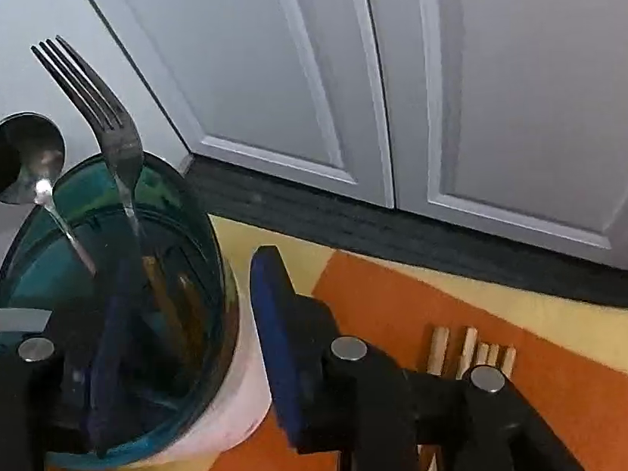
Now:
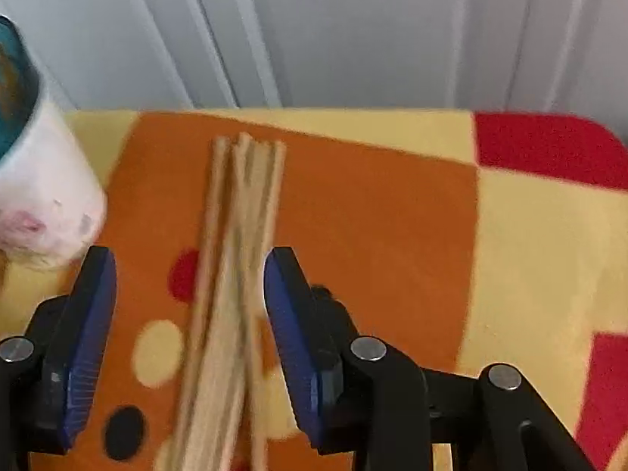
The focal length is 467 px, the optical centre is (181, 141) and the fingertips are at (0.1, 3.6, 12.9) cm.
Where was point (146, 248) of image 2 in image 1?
[320, 462]
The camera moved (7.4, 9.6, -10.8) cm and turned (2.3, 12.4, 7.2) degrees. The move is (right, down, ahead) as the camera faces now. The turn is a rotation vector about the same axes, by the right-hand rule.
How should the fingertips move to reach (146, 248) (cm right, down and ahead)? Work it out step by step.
In image 1: (320, 462)
Lens distortion: too large to triangulate
Depth by eye ≈ 30.6 cm
Right of the camera ≈ -2.4 cm
Down from the camera ≈ 7.2 cm
Offset = (right, down, depth) − fingertips = (-2.4, 7.2, 30.6) − (0.1, 3.6, 12.9) = (-2.5, 3.6, 17.7) cm
If I closed now, would that point be between the fingertips? no
